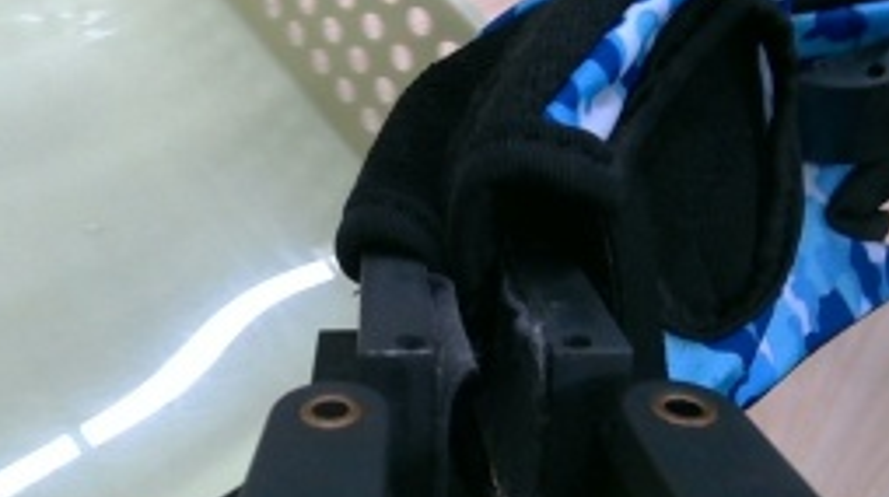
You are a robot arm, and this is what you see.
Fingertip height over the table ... 13.0 cm
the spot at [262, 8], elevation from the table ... 1.8 cm
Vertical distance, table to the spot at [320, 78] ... 1.7 cm
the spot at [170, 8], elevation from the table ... 0.0 cm
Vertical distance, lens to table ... 22.2 cm
